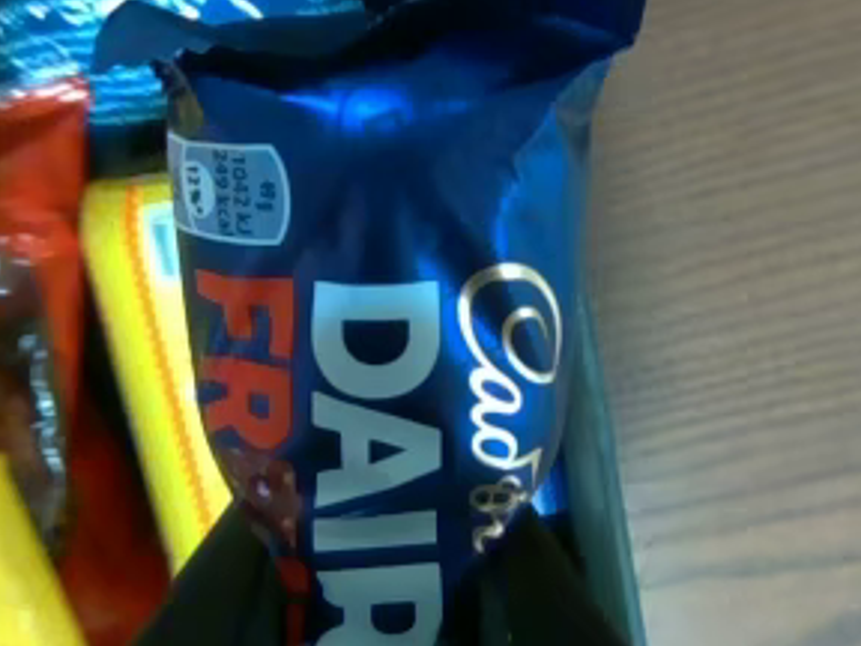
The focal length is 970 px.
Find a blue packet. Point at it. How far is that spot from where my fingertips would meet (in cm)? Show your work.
Where the fingertips would meet: pixel (362, 531), depth ~ 9.5 cm
Blue packet: pixel (375, 142), depth ~ 6.9 cm
Ahead = object depth - fingertip depth = 6.9 - 9.5 = -2.6 cm
Right of the fingertips ~ 0.1 cm
Down from the fingertips ~ -3.7 cm
Distance = sqrt(ahead**2 + right**2 + down**2) = sqrt((-2.6)**2 + 0.1**2 + (-3.7)**2) = 4.5 cm
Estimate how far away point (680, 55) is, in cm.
21.3
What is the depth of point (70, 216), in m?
0.177
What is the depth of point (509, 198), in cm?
7.2
